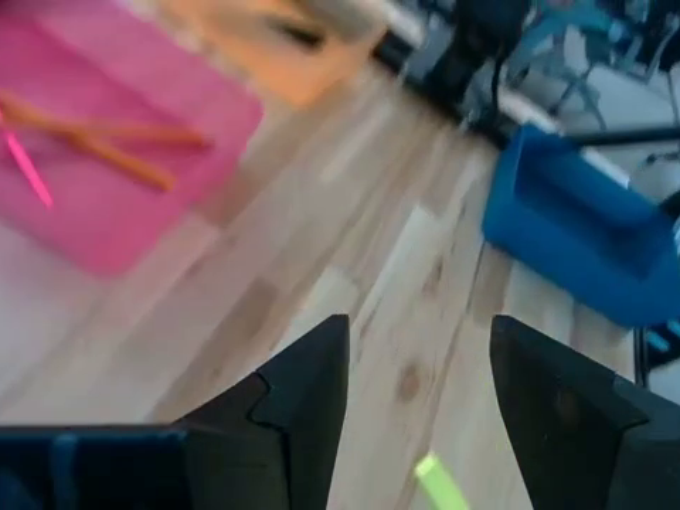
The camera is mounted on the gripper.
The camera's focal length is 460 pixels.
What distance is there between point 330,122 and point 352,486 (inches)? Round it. It's about 15 in.
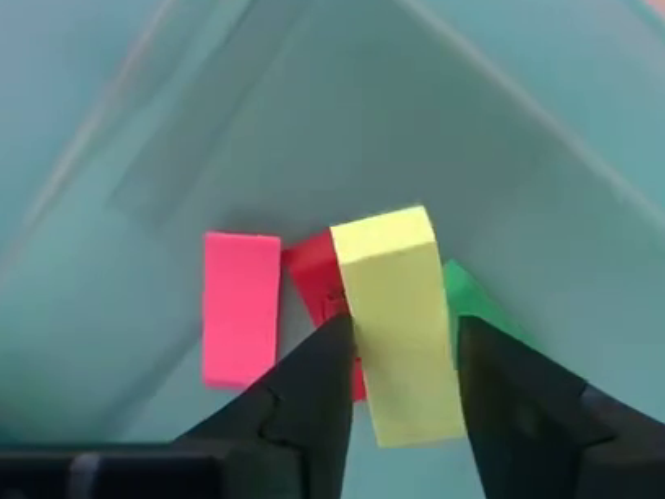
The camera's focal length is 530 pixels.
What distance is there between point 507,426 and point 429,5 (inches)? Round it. It's about 4 in.
